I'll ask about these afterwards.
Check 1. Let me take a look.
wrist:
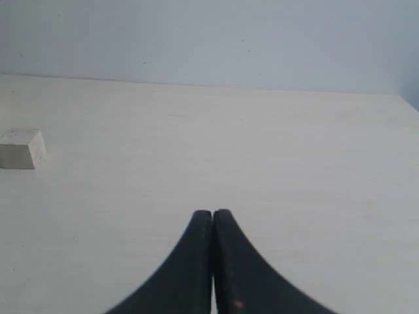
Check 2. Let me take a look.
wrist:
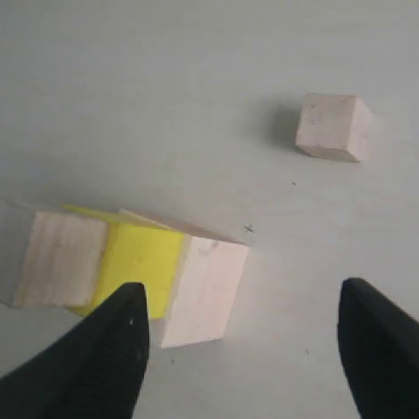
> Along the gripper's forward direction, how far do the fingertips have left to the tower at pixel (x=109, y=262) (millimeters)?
approx. 127 mm
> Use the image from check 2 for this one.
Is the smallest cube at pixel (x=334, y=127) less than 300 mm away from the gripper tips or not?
yes
